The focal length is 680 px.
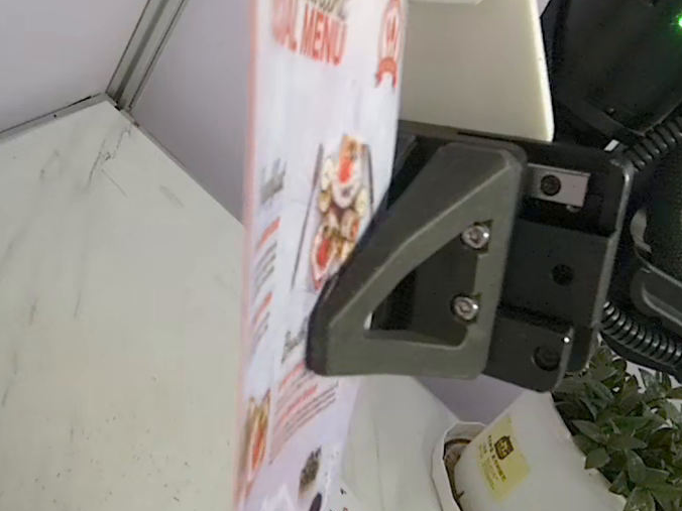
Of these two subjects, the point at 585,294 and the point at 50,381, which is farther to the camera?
the point at 50,381

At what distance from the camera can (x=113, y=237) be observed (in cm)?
62.4

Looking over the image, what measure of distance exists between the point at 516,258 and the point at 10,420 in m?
0.377

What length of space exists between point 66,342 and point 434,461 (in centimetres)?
38.7

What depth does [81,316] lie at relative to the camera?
54.0 centimetres

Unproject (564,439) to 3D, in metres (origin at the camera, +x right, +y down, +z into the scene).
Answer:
(0.179, 0.143, 0.606)

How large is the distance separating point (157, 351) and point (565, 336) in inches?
16.69

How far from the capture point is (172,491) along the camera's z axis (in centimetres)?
49.6

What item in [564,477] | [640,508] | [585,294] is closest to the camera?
[585,294]

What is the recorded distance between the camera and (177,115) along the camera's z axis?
816 millimetres

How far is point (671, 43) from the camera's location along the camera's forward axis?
247mm

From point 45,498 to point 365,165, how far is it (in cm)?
38.0

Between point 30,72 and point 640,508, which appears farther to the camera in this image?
point 30,72

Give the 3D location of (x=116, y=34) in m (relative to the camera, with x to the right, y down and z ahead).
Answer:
(-0.256, -0.233, 0.728)

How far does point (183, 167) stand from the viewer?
777 millimetres

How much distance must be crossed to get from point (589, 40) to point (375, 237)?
133 mm

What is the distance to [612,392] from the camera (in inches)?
24.19

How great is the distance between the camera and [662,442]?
0.594 meters

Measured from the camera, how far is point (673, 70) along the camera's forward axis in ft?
0.820

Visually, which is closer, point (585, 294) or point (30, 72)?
point (585, 294)

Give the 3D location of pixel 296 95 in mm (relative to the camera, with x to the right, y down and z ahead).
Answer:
(-8, -23, 103)

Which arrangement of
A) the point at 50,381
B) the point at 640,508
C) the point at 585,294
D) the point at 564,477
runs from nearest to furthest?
the point at 585,294 < the point at 50,381 < the point at 640,508 < the point at 564,477

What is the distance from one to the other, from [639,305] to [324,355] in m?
0.178
